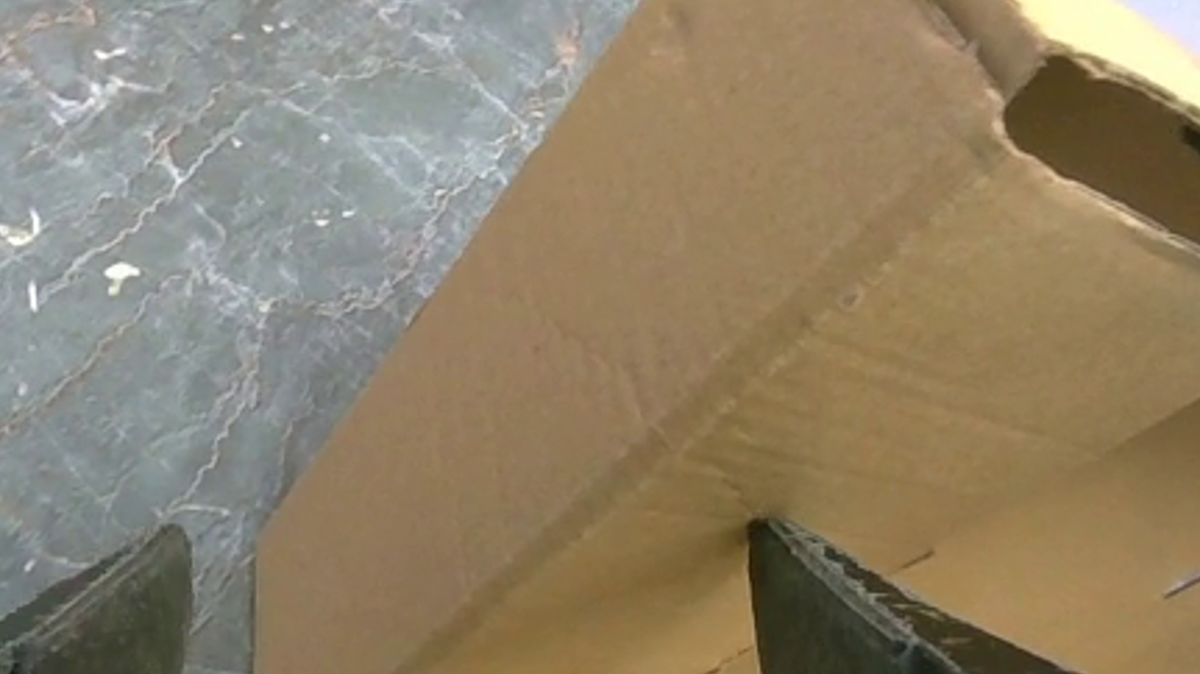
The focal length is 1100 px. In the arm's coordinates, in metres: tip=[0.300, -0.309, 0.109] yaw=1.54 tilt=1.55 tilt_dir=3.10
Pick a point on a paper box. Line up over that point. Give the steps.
Paper box: at (867, 246)
Going straight down, the gripper lands at: (424, 597)
Offset right in the image ≈ 0.007 m
Offset up in the image ≈ -0.001 m
Image right, in the arm's axes = (cos(yaw), sin(yaw)) = (cos(1.54), sin(1.54)) = (0.031, 1.000)
Image up, in the arm's axes = (-sin(yaw), cos(yaw)) = (-1.000, 0.031)
Move = offset right × image right + offset up × image up = 0.007 × (0.031, 1.000) + (-0.001) × (-1.000, 0.031) = (0.001, 0.007) m
Target = tip + move = (0.300, -0.309) + (0.001, 0.007) = (0.301, -0.302) m
Length of the move = √(0.001² + 0.007²) = 0.007 m
Already lined up (within 0.02 m)? 0.007 < 0.02, so yes
